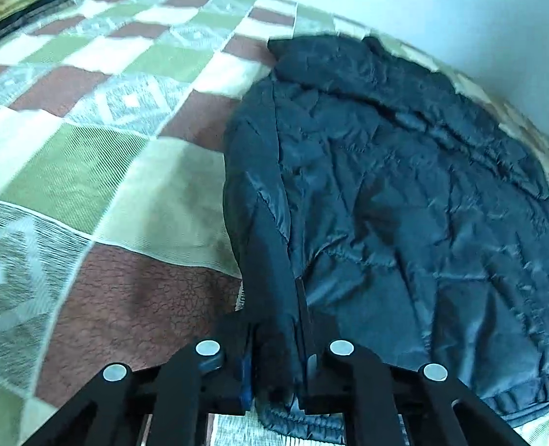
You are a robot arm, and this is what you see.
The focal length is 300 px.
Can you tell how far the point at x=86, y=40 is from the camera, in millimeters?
The point at x=86, y=40 sits about 336mm away.
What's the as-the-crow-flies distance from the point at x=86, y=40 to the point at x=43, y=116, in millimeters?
Looks like 212mm.
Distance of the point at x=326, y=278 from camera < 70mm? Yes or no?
No.
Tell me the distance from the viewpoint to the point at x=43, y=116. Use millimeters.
About 228mm.
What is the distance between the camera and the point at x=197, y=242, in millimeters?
Looks like 192mm.
